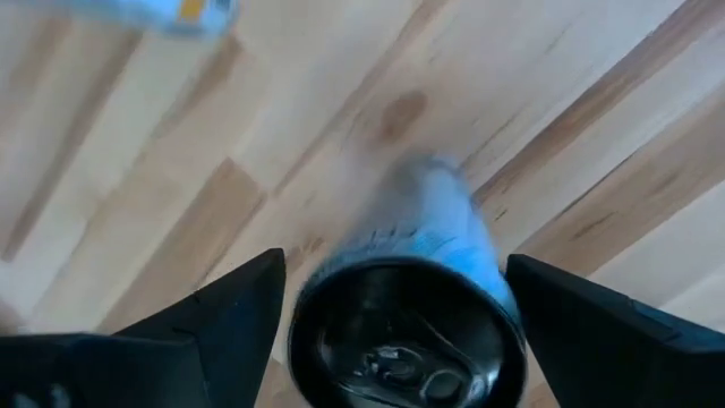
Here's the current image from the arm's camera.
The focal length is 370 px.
Q: What's the length of the vector from the spot at pixel <373, 339> to the spot at pixel <203, 37>? (Unit: cm) Say it as you would aloud.
A: Twenty-two centimetres
Q: Answer this for the image: the spot at pixel <373, 339> closer to the camera than the spot at pixel <286, 194>?
A: Yes
Q: How far is the spot at pixel <203, 37> from me, looking through this camera? (Unit: cm) Say it as you would aloud.
A: Twenty-three centimetres
Q: Tell me how far it is between the spot at pixel <286, 194> and the spot at pixel <357, 110>. (Unit: cm) Say it as you would aloud.
A: Seven centimetres
Q: Is the spot at pixel <293, 133> more distant from the camera than 14 centimetres?
A: Yes
Q: What distance separates the spot at pixel <476, 95> from the camera? (Unit: cm) Say it as you would aloud.
A: Twenty-one centimetres
Q: Report the point-to-point distance between the spot at pixel <476, 95> and the spot at pixel <293, 133>. (Unit: cm) Say it as you would aloud.
A: Eleven centimetres
